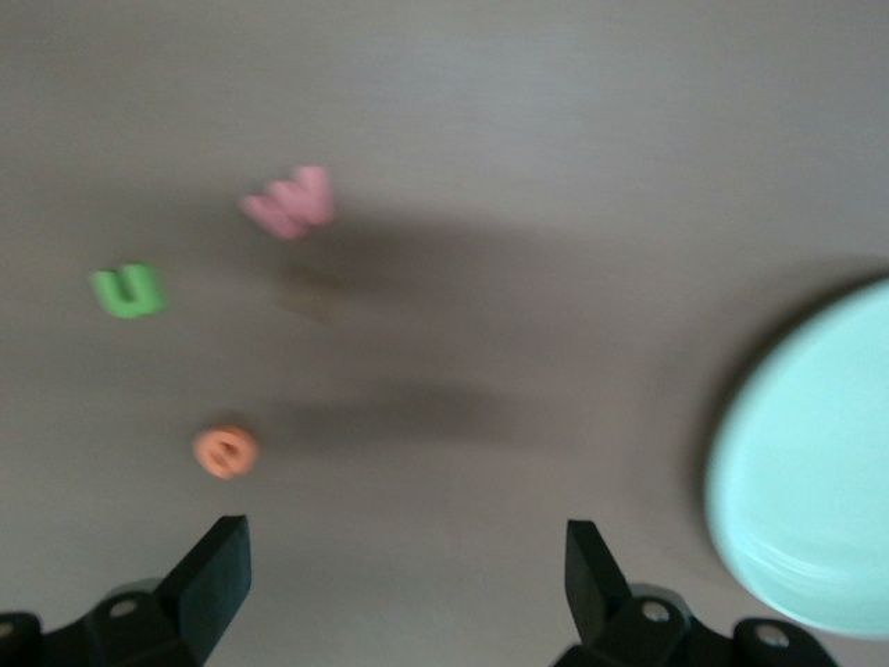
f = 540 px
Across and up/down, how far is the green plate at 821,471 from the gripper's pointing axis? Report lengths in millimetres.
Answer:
Move the gripper 207 millimetres to the right and 24 millimetres down.
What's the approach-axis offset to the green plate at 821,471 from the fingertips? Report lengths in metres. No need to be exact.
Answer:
0.11 metres from the fingertips.
